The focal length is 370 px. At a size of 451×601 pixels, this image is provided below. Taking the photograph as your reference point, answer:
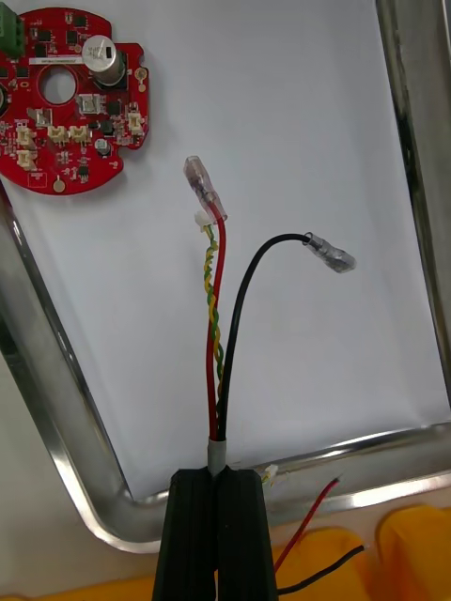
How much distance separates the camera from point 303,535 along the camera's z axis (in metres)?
0.259

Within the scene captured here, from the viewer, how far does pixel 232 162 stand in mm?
197

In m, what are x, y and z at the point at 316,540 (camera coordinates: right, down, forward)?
(0.068, 0.167, 0.254)

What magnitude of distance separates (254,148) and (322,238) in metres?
0.061

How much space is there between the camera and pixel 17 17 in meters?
0.177

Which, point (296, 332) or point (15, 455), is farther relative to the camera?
point (15, 455)

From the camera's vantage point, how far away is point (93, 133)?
7.22 inches

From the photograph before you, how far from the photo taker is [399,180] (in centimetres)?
19.8

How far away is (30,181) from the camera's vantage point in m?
0.186

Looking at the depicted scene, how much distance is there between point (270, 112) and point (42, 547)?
32.6 centimetres

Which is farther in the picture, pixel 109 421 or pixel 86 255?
pixel 109 421

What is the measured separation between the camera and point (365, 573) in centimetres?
23.1

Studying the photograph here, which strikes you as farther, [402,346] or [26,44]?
[402,346]

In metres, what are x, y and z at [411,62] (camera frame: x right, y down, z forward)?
(0.093, -0.114, 0.176)

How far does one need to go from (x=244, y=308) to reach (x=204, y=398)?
63 millimetres

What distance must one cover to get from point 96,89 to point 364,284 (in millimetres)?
175

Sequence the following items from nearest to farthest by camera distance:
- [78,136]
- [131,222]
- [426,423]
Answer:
[78,136], [131,222], [426,423]

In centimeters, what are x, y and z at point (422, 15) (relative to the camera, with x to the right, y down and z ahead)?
(9.1, -12.7, 16.4)

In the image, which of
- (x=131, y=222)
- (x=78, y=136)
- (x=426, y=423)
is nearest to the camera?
(x=78, y=136)

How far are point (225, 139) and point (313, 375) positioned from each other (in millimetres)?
145

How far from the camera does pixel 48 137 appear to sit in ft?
0.604

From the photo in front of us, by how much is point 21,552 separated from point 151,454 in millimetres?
133

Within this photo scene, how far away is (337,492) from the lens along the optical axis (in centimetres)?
22.0
